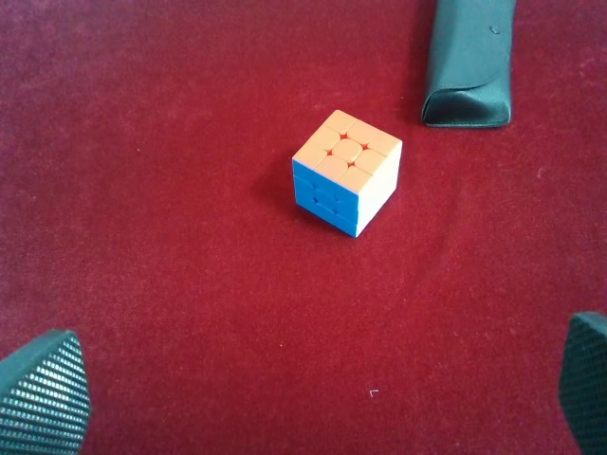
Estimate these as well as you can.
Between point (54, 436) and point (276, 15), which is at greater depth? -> point (276, 15)
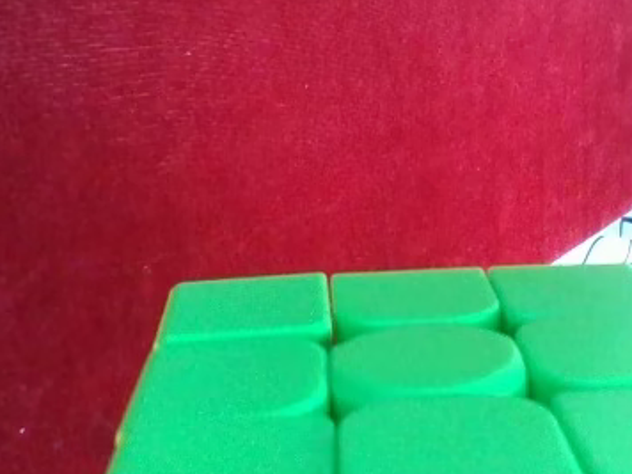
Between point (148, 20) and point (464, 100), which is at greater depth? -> point (464, 100)
